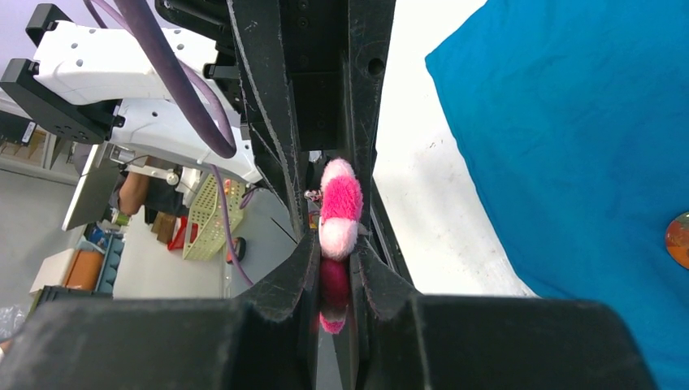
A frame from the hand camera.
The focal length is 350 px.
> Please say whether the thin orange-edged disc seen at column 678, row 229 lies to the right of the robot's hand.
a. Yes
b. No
a.
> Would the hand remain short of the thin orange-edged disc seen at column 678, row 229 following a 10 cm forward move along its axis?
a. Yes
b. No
b.
